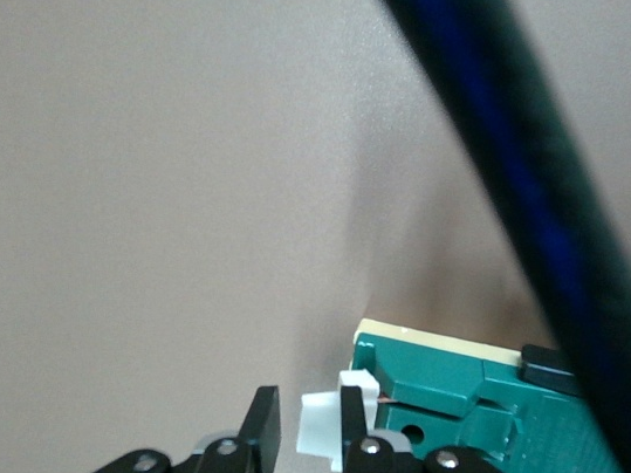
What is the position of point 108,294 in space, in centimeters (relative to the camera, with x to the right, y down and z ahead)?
(-10.7, 3.0, 23.8)

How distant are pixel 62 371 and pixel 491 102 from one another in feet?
0.852

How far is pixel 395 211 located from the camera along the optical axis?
190mm

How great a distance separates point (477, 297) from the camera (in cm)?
18.7

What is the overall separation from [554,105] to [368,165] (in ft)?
0.241

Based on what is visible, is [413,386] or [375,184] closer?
[413,386]

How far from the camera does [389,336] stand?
0.624 ft

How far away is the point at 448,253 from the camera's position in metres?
0.187

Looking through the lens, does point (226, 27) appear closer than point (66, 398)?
Yes

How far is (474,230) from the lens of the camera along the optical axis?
183 millimetres

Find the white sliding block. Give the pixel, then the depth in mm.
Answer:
(320,429), 144 mm

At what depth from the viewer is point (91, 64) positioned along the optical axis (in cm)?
21.6

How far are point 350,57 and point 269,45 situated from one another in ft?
0.114

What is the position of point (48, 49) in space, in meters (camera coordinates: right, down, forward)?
(-0.125, -0.088, 0.220)

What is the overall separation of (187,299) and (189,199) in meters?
0.050

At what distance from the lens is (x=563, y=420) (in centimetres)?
15.7

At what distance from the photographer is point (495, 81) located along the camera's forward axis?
6.57 inches

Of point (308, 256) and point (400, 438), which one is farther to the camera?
point (308, 256)
